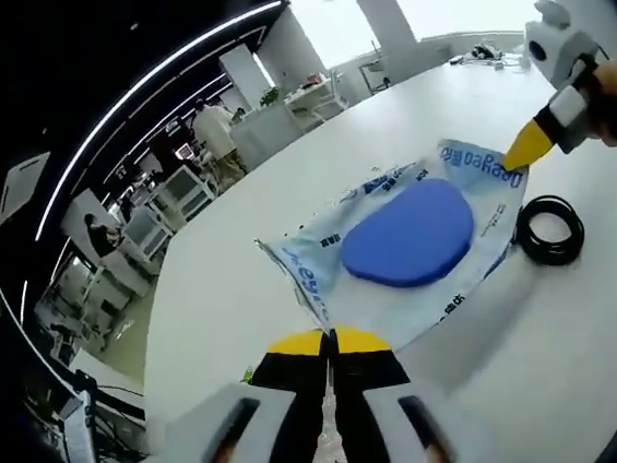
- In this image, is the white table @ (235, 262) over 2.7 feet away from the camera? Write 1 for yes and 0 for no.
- 0
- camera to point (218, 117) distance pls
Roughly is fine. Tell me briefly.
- The camera sees point (218, 117) at a depth of 7 feet.
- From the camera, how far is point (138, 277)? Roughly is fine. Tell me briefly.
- Point (138, 277) has a depth from the camera of 9 feet.
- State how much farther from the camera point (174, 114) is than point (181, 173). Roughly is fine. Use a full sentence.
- The depth gap between point (181, 173) and the farther point (174, 114) is 8 feet.
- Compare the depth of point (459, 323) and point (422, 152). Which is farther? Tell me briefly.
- For point (459, 323) versus point (422, 152), the deeper object is point (422, 152).
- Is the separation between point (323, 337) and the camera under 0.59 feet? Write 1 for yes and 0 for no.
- 1
